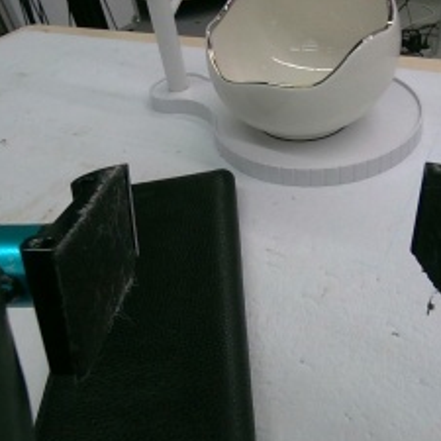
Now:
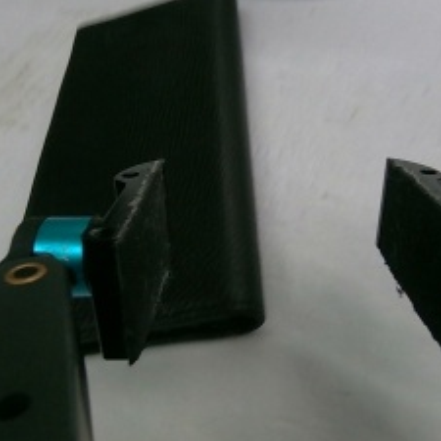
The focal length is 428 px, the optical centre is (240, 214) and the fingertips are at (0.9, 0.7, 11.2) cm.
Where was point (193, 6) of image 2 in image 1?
[199, 181]
